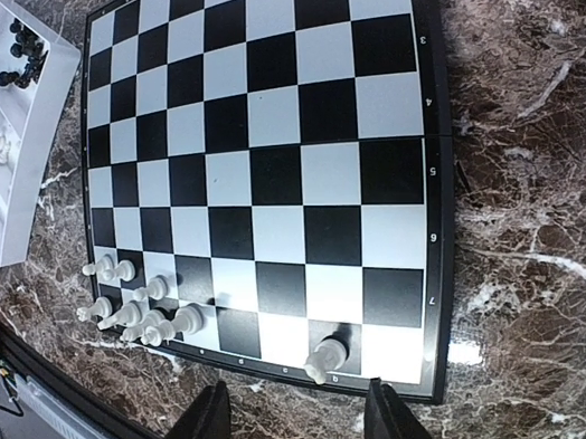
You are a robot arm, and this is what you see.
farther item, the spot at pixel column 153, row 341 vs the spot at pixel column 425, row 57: the spot at pixel column 153, row 341
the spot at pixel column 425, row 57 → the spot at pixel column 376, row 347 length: 15.0 centimeters
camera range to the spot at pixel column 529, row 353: 17.3 centimeters
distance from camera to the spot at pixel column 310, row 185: 20.0 centimeters
